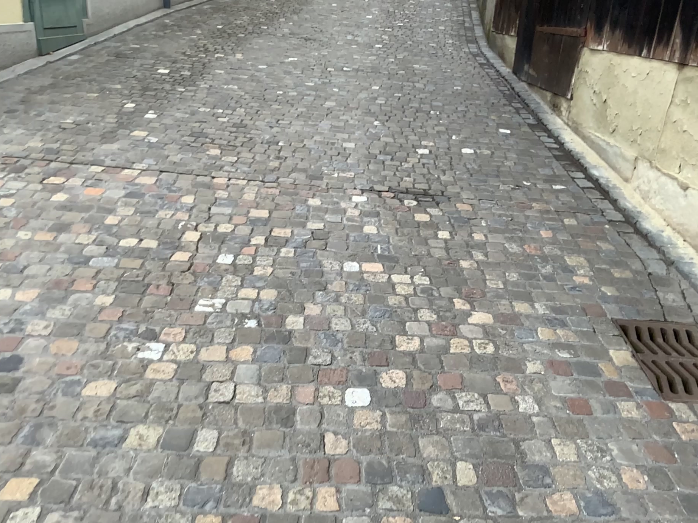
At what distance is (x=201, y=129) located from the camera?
4.40m

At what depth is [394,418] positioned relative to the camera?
6.55 feet

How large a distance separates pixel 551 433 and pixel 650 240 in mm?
1868

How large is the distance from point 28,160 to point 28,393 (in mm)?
2267

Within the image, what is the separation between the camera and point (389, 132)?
4604 mm

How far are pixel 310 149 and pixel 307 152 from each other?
0.06 m

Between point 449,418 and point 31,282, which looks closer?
point 449,418

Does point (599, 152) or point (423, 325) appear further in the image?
point (599, 152)

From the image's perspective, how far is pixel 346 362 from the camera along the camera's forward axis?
2243 mm

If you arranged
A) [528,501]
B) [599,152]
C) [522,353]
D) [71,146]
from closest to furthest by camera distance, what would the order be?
[528,501], [522,353], [71,146], [599,152]

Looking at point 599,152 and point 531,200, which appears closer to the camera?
point 531,200

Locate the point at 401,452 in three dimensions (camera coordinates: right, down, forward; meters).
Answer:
(0.16, 0.59, 1.87)

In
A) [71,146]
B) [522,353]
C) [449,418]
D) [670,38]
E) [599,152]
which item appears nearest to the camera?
[449,418]

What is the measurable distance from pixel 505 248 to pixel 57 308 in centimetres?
212

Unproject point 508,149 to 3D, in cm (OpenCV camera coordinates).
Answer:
(122, -86, 460)

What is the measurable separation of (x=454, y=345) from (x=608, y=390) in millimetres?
573

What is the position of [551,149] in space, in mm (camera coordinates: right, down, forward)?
(1578, -875, 4704)

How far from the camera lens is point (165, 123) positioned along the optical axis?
14.7 ft

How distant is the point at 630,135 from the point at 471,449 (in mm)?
2982

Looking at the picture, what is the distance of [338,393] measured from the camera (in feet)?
6.85

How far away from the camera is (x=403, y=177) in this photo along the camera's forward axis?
387cm

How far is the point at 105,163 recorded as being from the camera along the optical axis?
3688 millimetres

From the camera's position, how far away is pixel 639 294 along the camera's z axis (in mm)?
2858
